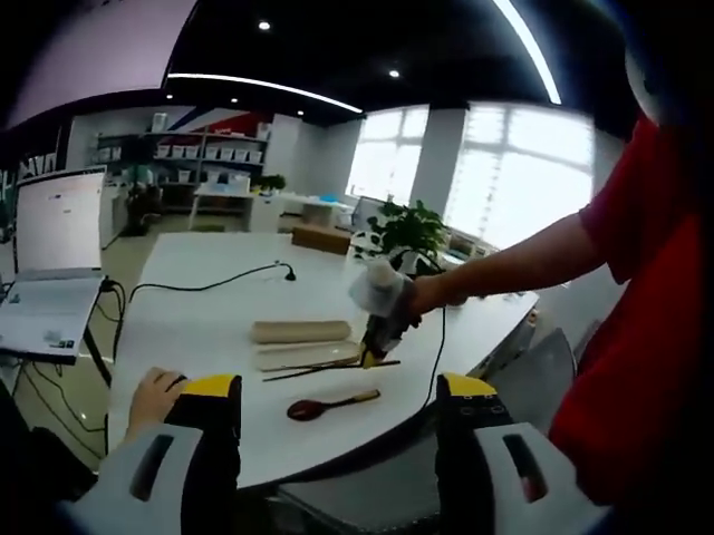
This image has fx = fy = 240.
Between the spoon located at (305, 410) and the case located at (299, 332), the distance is 21 centimeters.
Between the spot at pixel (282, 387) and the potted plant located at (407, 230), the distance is 100 centimeters.
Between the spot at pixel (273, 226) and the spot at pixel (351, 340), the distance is 284 centimeters.
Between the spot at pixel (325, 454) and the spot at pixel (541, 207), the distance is 271 centimeters.
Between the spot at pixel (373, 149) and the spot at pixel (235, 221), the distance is 296 centimeters.
